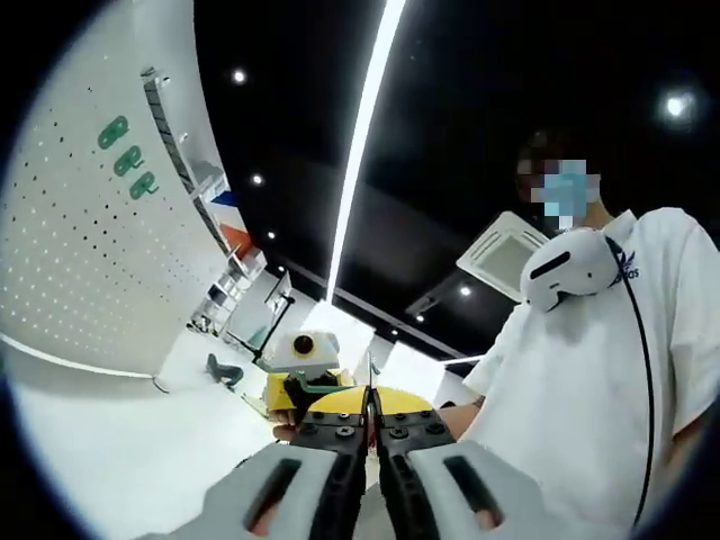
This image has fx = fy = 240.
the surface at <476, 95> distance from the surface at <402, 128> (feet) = 2.6
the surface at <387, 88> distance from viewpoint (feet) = 5.3
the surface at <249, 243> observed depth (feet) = 15.7
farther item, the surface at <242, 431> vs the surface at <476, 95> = surface at <476, 95>
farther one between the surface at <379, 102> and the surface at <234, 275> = surface at <234, 275>
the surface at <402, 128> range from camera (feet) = 6.3
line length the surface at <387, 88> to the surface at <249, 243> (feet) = 14.1
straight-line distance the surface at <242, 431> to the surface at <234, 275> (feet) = 14.8
